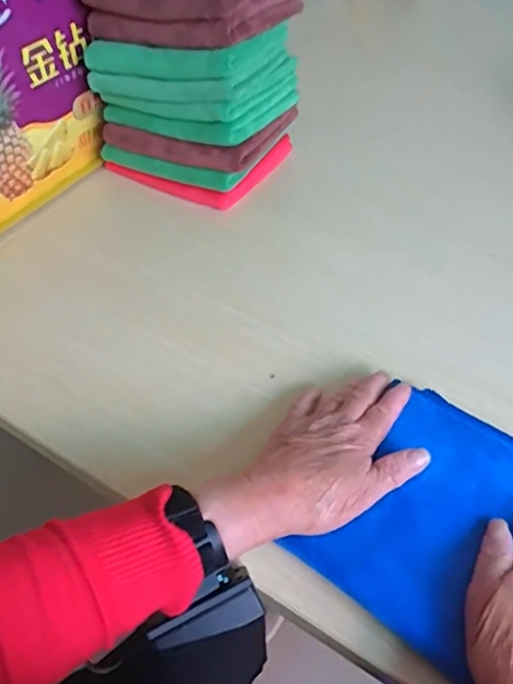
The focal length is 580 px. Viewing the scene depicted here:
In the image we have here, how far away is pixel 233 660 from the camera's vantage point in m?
0.657

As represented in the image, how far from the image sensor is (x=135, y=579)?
0.316 meters

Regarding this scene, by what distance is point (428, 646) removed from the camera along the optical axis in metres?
0.346

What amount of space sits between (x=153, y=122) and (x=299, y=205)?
19.0cm

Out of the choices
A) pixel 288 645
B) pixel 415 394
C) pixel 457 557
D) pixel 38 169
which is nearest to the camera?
pixel 457 557

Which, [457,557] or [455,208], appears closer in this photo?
[457,557]

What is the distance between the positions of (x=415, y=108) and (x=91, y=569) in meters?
0.672

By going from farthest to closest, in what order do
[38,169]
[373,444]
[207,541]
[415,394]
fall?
[38,169], [415,394], [373,444], [207,541]

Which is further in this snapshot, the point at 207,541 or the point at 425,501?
the point at 425,501

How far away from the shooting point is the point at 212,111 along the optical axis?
596 millimetres

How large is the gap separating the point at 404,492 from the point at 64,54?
577mm

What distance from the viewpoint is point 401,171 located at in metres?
0.700

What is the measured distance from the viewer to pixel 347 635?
37.7 centimetres

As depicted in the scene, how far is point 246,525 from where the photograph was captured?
1.160 feet

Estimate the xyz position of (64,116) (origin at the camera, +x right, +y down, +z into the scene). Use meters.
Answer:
(-0.222, -0.261, 0.671)

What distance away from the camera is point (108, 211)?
27.64 inches

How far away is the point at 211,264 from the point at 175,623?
36.0cm

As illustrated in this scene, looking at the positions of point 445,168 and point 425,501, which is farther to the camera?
point 445,168

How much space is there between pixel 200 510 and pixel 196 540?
0.057ft

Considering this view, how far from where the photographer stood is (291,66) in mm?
693

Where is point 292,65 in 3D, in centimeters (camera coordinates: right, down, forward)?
(4.3, -33.1, 69.3)

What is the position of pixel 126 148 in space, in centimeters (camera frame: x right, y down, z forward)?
(-15.3, -22.9, 68.5)

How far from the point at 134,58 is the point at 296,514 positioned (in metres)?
0.505
